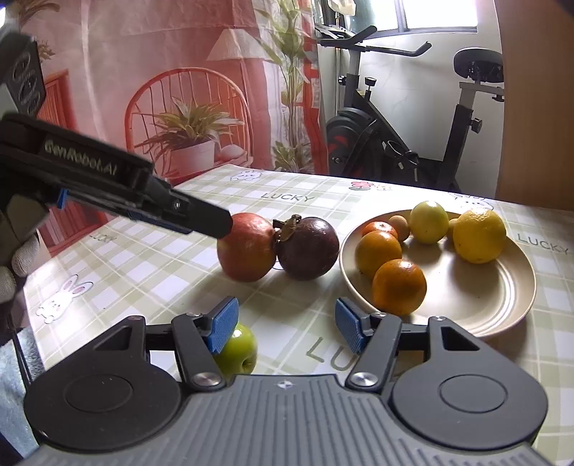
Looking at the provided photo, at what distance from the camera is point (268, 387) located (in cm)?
5.5

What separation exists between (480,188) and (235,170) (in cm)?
112.3

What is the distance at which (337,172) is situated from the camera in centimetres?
137.8

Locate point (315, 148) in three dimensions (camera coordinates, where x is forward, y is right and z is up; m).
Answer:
(1.218, 0.149, 0.416)

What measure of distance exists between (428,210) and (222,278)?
0.230 metres

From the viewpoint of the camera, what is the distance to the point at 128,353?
0.062 meters

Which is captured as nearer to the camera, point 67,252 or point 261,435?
point 261,435

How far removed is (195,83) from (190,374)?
2.747 ft

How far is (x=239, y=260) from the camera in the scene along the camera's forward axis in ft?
0.777

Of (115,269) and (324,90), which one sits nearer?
(115,269)

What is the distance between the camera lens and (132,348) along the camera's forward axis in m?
0.066

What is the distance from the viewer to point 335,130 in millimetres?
1282

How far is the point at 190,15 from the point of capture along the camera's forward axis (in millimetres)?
584

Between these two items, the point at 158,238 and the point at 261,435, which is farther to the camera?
the point at 158,238

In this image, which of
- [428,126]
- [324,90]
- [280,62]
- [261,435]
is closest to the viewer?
[261,435]

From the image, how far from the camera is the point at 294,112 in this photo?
105.3 cm

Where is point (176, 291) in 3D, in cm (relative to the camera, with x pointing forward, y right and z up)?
(26.2, -11.3, -5.8)

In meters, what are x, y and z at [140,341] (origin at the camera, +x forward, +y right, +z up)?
(0.071, -0.045, -0.033)

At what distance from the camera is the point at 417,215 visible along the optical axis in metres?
0.262

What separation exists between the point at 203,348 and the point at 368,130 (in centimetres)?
120.0

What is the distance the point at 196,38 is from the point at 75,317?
81.2 cm

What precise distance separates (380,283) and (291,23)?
3.699ft

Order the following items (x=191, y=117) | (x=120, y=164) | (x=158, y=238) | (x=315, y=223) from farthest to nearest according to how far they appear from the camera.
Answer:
1. (x=191, y=117)
2. (x=158, y=238)
3. (x=315, y=223)
4. (x=120, y=164)
